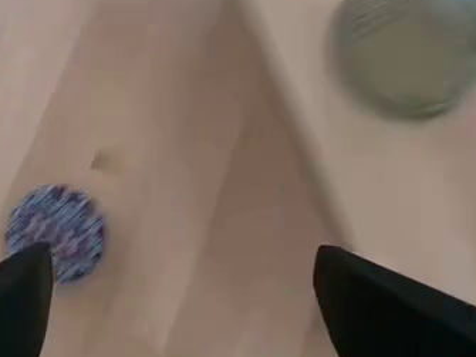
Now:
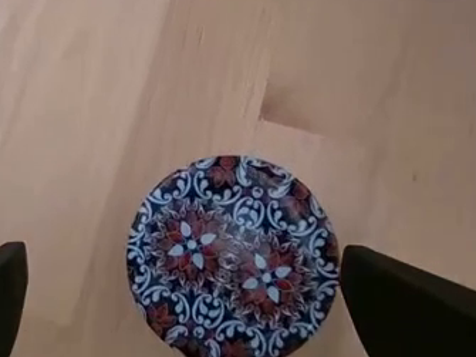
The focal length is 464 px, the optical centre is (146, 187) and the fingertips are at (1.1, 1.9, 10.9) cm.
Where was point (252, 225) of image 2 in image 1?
[67, 218]
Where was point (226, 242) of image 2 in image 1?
[54, 225]
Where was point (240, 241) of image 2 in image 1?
[60, 225]
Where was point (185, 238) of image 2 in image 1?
[34, 222]
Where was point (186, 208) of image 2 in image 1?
[37, 208]
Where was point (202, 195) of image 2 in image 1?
[45, 203]
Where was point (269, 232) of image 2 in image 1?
[74, 222]
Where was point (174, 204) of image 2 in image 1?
[31, 205]
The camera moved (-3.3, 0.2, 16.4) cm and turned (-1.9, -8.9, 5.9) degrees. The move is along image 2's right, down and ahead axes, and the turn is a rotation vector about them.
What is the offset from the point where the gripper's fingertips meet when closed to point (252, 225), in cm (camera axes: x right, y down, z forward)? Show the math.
Same point in image 1: (67, 218)
Lens distortion: small
Corrected for the turn = (67, 218) rotated by (1.9, 8.9, -5.9) degrees = (143, 206)
Shift in x = 143 - 252 = -109 px
Pixels from centre = 143 - 146 = -3 px
Depth = (focal length * move right - pixels from centre * move ahead) / shift = (464 * (-3.3) - (-3) * 16.4) / (-109) = (-1531.2 - (-49.2)) / (-109) = -1482 / (-109) = 13.6 cm
Right of the camera = (x - centre x) * depth / focal length = (252 - 146) * 13.6 / 464 = 3.1 cm
Down from the camera = (y - centre y) * depth / focal length = (225 - 187) * 13.6 / 464 = 1.1 cm
From the fingertips = (right, down, depth) - fingertips = (3.1, 1.1, 13.6) - (1.1, 1.9, 10.9) = (2.0, -0.8, 2.7) cm
Between the fingers? no
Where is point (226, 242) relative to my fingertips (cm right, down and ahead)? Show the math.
Same point in image 1: (54, 225)
Lens distortion: small
Corrected for the turn = (54, 225) rotated by (1.9, 8.9, -5.9) degrees = (131, 214)
Shift in x = 131 - 226 = -95 px
Pixels from centre = 131 - 146 = -15 px
Depth = (focal length * move right - pixels from centre * move ahead) / shift = (464 * (-3.3) - (-15) * 16.4) / (-95) = (-1531.2 - (-246)) / (-95) = -1285.2 / (-95) = 13.5 cm
Right of the camera = (x - centre x) * depth / focal length = (226 - 146) * 13.5 / 464 = 2.3 cm
Down from the camera = (y - centre y) * depth / focal length = (242 - 187) * 13.5 / 464 = 1.6 cm
From the fingertips = (right, down, depth) - fingertips = (2.3, 1.6, 13.5) - (1.1, 1.9, 10.9) = (1.2, -0.3, 2.6) cm
Between the fingers? no
